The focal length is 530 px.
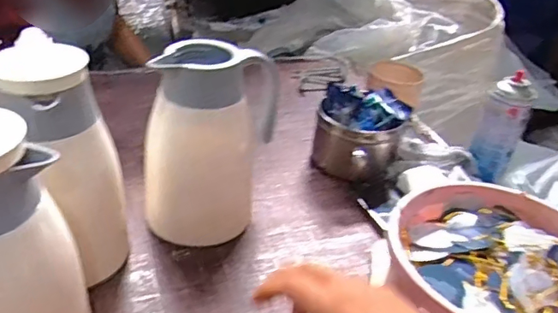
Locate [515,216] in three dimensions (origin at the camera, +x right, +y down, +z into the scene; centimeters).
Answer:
(26.6, 6.8, 59.3)

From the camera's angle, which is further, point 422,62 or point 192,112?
point 422,62

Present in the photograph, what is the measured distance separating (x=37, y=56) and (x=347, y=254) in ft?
1.397

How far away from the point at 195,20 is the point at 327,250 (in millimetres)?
1562

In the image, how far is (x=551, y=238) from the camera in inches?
21.33

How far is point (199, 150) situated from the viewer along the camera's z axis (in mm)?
627

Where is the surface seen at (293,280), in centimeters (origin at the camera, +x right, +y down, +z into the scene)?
(1.0, 8.6, 36.5)

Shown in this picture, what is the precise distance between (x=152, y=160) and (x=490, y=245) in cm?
39.0

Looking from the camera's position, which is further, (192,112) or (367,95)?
(367,95)

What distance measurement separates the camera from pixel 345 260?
0.668 metres

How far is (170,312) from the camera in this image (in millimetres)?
569

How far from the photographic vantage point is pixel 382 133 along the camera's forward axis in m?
0.794

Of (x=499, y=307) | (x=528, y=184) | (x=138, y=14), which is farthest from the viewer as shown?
(x=138, y=14)

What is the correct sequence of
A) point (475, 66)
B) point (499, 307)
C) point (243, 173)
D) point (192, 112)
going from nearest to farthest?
point (499, 307), point (192, 112), point (243, 173), point (475, 66)

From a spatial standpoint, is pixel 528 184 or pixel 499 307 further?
pixel 528 184

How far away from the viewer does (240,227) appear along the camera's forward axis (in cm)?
69.8

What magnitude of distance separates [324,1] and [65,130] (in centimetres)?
128.1

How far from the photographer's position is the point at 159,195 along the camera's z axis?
64.4 cm

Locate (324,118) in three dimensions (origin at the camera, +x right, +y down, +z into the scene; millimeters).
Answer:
(69, -58, 800)

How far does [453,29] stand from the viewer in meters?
1.374

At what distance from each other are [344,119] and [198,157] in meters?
0.253

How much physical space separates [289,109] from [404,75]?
0.229 m

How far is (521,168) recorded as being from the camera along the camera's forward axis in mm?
2008
